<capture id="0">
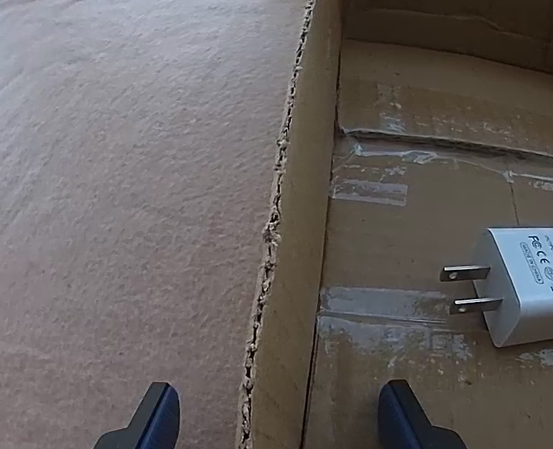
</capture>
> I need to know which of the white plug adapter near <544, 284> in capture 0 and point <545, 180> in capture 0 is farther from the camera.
point <545, 180> in capture 0
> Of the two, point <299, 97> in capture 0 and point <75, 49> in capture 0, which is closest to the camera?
point <299, 97> in capture 0
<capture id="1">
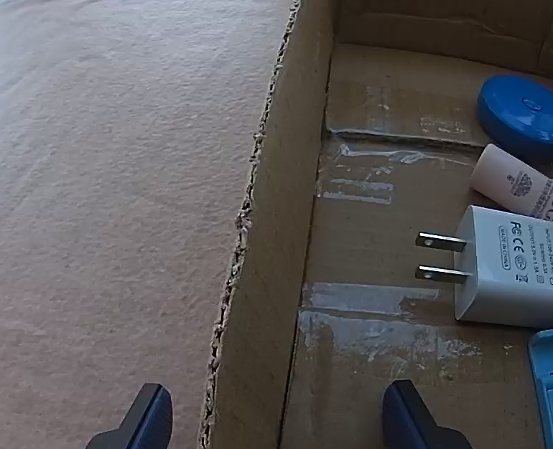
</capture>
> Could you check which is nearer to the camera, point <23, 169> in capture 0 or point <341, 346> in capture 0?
point <341, 346> in capture 0
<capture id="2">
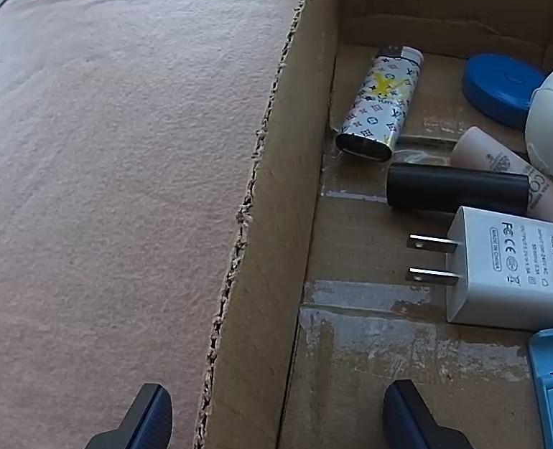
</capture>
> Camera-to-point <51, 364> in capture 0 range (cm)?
13.5 centimeters
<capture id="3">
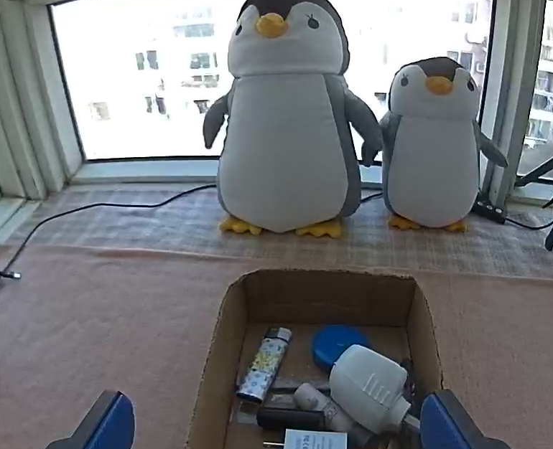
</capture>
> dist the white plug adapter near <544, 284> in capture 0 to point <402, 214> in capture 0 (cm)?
5.9 centimeters
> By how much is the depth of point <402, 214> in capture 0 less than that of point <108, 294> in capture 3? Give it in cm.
31.2 centimeters
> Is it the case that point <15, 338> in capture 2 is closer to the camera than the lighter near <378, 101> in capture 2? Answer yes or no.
yes
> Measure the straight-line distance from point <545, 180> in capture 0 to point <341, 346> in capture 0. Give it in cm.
11.9 centimeters
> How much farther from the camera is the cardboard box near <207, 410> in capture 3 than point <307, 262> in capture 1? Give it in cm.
14.2 centimeters
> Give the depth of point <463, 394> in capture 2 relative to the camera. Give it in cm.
11.9 centimeters
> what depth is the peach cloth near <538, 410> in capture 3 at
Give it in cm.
31.4 centimeters
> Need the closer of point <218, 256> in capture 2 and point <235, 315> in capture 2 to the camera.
point <235, 315> in capture 2
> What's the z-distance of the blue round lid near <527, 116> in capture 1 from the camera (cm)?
16.8 centimeters
